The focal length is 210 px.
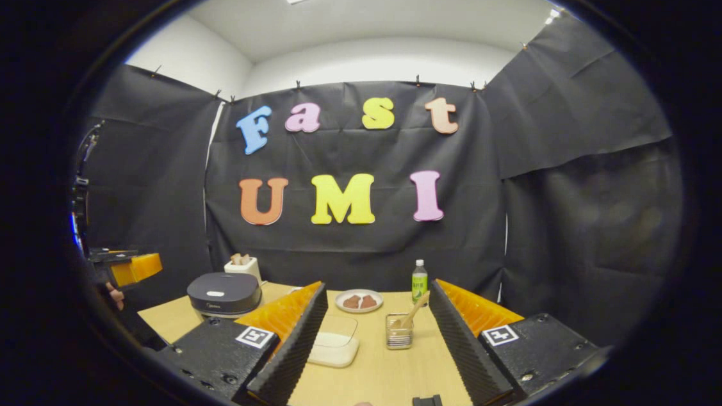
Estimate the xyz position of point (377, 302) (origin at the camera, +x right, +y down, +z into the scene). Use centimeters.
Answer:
(6.0, 46.2, 75.0)

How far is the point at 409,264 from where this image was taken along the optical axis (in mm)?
1064

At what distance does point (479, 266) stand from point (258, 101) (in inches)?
73.09

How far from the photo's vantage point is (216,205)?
41.65 inches

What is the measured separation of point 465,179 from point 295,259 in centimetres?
108.8

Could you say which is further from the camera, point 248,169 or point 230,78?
point 230,78

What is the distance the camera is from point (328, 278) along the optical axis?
3.517 feet

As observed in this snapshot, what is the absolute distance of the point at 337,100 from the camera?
114.0cm

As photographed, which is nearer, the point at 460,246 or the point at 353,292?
the point at 353,292

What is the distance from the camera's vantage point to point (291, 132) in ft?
3.773

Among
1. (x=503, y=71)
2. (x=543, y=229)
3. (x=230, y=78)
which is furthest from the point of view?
(x=230, y=78)

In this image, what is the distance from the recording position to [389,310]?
27.09 inches

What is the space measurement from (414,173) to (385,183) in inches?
6.86

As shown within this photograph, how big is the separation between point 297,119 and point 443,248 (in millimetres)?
1221

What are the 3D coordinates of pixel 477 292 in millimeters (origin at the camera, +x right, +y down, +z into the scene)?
(677, 603, 958)

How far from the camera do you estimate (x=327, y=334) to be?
19.27 inches

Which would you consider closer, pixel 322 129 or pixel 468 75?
pixel 322 129

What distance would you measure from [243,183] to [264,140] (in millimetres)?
331

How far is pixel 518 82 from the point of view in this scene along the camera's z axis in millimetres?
644

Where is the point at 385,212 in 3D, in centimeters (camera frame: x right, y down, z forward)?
(13.2, 5.7, 110.9)

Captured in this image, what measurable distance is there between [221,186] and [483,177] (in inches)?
62.22

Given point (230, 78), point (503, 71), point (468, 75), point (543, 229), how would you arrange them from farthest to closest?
1. point (230, 78)
2. point (468, 75)
3. point (503, 71)
4. point (543, 229)

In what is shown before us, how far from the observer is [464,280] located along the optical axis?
3.204 ft
